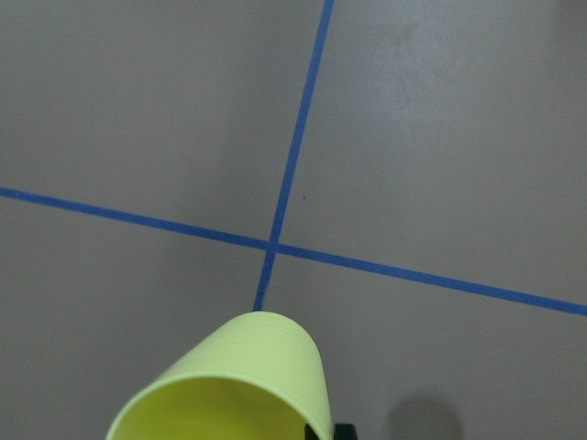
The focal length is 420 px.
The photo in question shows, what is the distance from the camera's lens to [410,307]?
1.388ft

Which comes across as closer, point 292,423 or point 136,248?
point 292,423

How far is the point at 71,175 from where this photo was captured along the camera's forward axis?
46.0cm

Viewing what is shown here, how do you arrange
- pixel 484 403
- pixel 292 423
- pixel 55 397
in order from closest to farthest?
pixel 292 423
pixel 484 403
pixel 55 397

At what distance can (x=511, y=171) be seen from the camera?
0.43 m

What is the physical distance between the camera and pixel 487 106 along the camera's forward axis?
0.44m

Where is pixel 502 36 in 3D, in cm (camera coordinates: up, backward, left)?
(19.3, -44.5, -22.0)

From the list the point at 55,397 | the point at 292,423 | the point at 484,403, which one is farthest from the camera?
the point at 55,397

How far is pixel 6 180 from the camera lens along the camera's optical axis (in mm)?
464

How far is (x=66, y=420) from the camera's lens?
43.4cm

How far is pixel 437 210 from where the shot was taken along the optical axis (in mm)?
431

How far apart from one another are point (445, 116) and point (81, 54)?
1.331 feet

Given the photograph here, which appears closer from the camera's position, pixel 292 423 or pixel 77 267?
pixel 292 423

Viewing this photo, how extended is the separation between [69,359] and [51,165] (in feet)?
0.69

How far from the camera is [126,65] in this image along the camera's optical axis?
18.49 inches

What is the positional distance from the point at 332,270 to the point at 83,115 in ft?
1.05

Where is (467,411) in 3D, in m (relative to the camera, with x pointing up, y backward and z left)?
(-0.187, -0.410, -0.168)

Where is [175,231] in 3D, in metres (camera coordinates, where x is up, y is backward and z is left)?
(-0.014, -0.447, 0.125)

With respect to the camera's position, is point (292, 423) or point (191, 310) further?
point (191, 310)

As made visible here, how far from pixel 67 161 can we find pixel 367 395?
0.40 metres

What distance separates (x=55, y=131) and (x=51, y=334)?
219 millimetres

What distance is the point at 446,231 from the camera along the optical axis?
428 millimetres

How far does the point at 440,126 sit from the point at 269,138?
0.18m
